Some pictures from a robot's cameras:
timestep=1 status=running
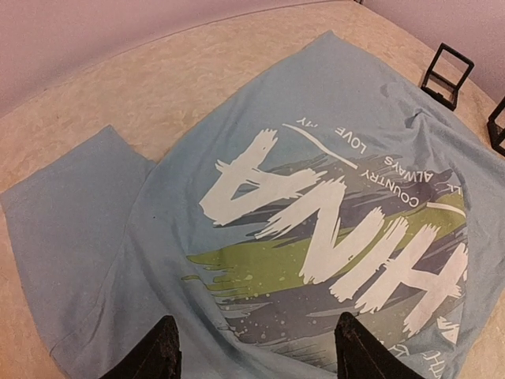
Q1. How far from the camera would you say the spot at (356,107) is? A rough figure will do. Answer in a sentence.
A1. From where the picture was taken, the spot at (356,107) is about 336 mm away.

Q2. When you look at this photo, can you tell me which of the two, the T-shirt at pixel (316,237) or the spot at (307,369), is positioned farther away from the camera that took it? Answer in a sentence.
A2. Of the T-shirt at pixel (316,237) and the spot at (307,369), the camera is farther from the T-shirt at pixel (316,237).

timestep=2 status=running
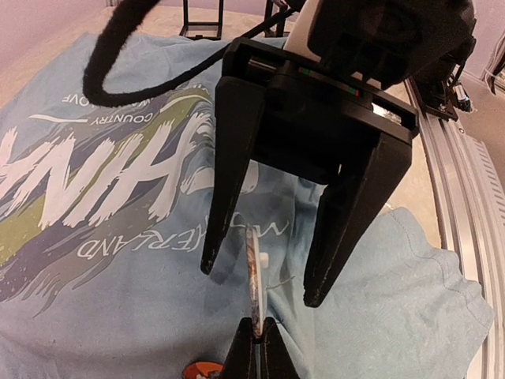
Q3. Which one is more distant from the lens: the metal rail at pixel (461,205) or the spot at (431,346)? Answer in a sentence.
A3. Out of the metal rail at pixel (461,205) and the spot at (431,346), the one further from the camera is the metal rail at pixel (461,205).

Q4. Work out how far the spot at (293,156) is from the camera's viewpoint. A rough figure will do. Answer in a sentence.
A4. The range from the camera to the spot at (293,156) is 144 mm.

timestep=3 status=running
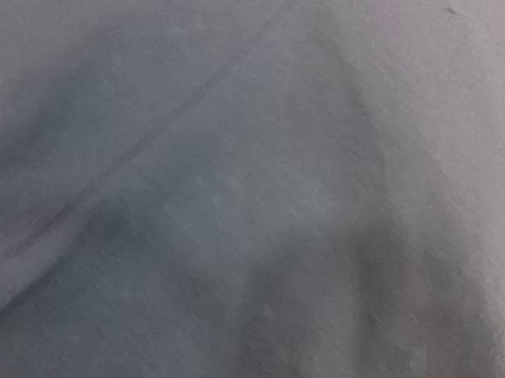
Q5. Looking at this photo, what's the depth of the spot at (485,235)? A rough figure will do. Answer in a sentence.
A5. The distance between the lens and the spot at (485,235) is 105 mm.

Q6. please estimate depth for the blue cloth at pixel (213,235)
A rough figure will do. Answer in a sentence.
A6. The range from the camera to the blue cloth at pixel (213,235) is 107 mm.

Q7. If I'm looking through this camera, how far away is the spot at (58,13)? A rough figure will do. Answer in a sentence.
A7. The camera sees the spot at (58,13) at a depth of 120 mm.

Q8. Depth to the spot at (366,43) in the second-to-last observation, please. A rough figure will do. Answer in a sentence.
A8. In camera coordinates, the spot at (366,43) in the second-to-last observation has a depth of 67 mm.

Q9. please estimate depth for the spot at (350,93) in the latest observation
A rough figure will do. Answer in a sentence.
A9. From the lens, the spot at (350,93) in the latest observation is about 112 mm away.

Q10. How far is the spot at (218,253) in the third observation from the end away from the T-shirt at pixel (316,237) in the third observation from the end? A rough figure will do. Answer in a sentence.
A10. The estimated distance from the T-shirt at pixel (316,237) in the third observation from the end to the spot at (218,253) in the third observation from the end is 87 mm.

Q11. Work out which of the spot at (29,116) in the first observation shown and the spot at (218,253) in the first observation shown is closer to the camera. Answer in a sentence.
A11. In the depth comparison of the spot at (29,116) in the first observation shown and the spot at (218,253) in the first observation shown, the closer one is the spot at (218,253) in the first observation shown.

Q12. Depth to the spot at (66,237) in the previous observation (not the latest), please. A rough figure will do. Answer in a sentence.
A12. The camera depth at the spot at (66,237) in the previous observation (not the latest) is 180 mm.

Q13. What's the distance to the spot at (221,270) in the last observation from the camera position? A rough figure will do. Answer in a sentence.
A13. By my estimate, the spot at (221,270) in the last observation is 106 mm from the camera.

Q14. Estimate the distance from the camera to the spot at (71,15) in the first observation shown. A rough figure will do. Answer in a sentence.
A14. The z-distance from the camera to the spot at (71,15) in the first observation shown is 308 mm.

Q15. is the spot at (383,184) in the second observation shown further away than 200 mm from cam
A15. no

